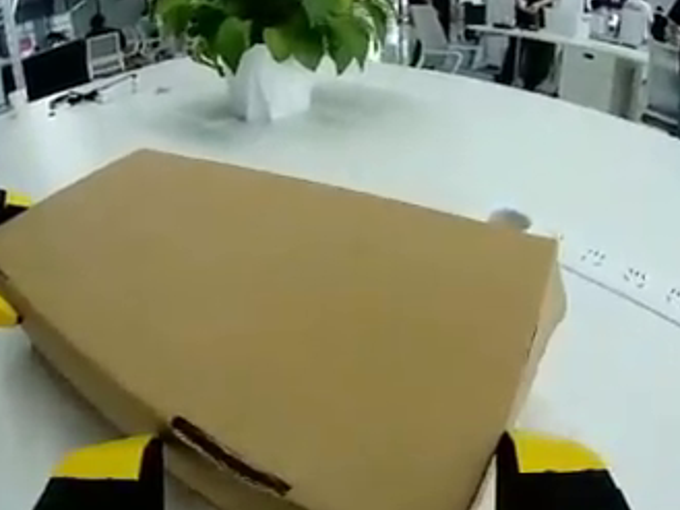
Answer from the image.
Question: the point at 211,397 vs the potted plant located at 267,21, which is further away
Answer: The potted plant located at 267,21

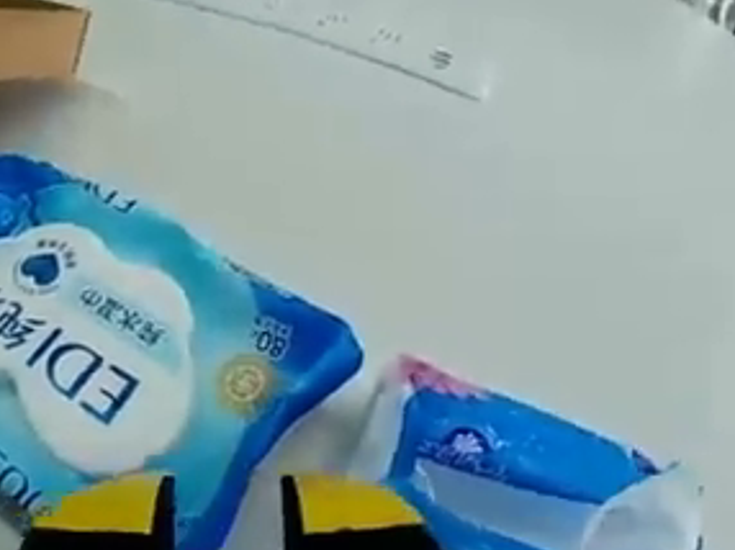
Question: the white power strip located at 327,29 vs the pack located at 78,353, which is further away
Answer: The white power strip

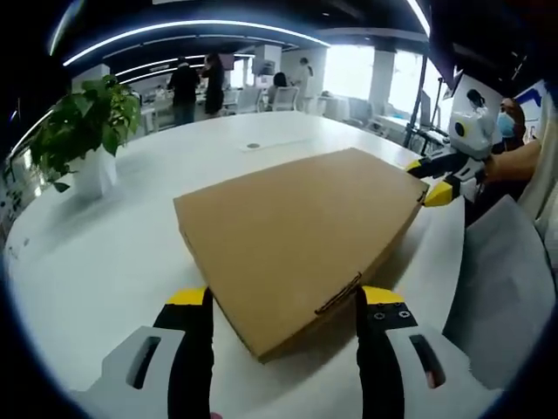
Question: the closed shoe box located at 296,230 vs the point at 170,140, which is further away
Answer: The point at 170,140

